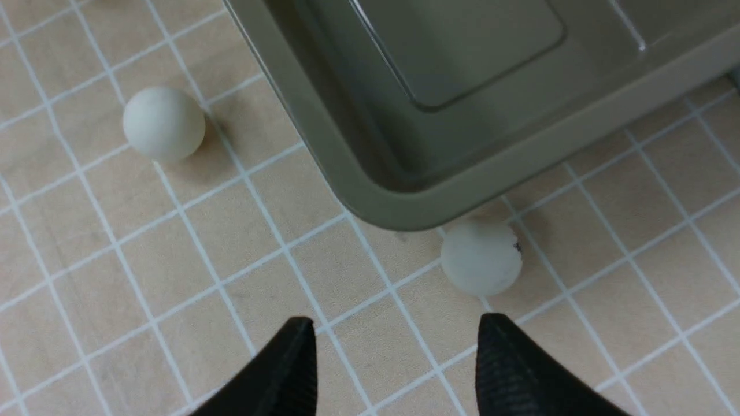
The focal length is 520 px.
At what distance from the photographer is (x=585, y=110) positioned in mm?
203

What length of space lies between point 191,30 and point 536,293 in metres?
0.247

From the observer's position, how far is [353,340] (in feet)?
0.908

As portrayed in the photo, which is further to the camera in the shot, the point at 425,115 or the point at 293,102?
the point at 425,115

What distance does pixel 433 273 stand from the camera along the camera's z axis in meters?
0.282

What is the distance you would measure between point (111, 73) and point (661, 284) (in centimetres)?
32.8

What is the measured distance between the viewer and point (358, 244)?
0.285 metres

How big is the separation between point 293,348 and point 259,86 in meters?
0.234

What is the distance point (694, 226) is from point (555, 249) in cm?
7.6

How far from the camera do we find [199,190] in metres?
0.292

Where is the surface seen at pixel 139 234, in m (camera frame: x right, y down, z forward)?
(-0.133, 0.010, 0.289)

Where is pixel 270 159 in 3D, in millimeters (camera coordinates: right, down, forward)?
(-62, -32, 295)

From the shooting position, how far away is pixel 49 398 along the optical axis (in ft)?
0.903

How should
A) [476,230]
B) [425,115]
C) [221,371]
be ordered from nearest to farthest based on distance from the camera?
[476,230] → [221,371] → [425,115]

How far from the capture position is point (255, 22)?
0.211m

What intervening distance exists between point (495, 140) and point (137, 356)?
0.225 metres

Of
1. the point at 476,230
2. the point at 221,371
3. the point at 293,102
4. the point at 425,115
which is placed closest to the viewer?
the point at 293,102

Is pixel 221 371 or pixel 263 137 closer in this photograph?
pixel 221 371

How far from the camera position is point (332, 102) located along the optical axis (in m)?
0.237

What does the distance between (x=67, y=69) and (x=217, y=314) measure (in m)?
0.170

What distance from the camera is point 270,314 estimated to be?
0.280m

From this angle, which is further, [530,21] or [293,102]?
[530,21]

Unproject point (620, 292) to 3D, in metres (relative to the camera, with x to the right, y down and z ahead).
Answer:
(0.126, 0.040, 0.278)
